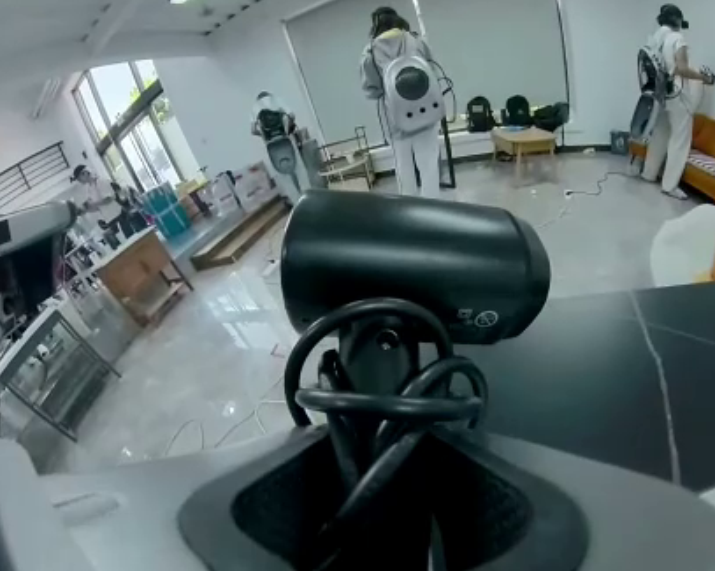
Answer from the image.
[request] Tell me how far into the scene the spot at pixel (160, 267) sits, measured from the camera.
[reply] Approx. 237.0 centimetres
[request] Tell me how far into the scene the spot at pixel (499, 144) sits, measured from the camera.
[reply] Approx. 236.2 centimetres
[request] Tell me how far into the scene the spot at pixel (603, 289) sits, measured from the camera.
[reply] Approx. 101.8 centimetres
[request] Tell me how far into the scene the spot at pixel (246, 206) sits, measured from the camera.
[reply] Approx. 393.7 centimetres
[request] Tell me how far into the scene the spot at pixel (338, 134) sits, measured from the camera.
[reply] Approx. 372.0 centimetres
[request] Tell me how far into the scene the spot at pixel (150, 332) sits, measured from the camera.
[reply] Approx. 227.5 centimetres
